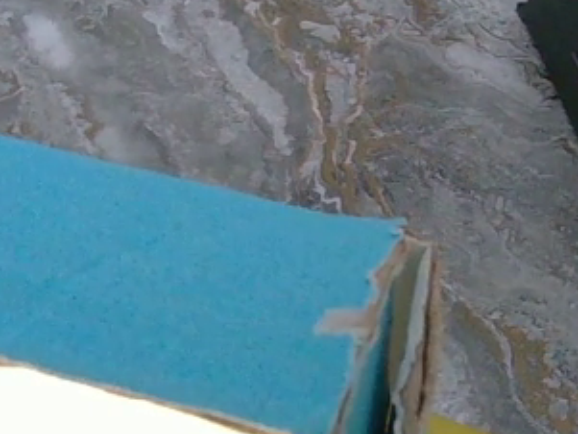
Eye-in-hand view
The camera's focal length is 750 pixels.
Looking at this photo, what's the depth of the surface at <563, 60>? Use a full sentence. Measured from the camera, the surface at <563, 60> is 24 cm away.
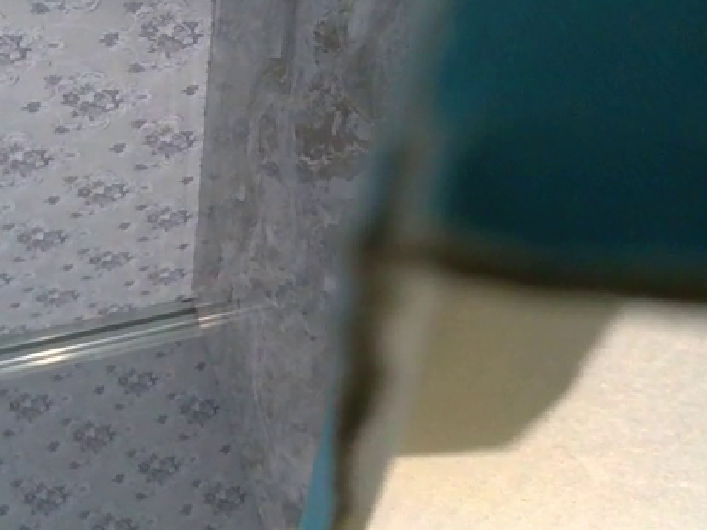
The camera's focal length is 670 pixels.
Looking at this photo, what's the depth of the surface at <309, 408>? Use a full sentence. Measured from the camera, the surface at <309, 408> is 49 cm away.
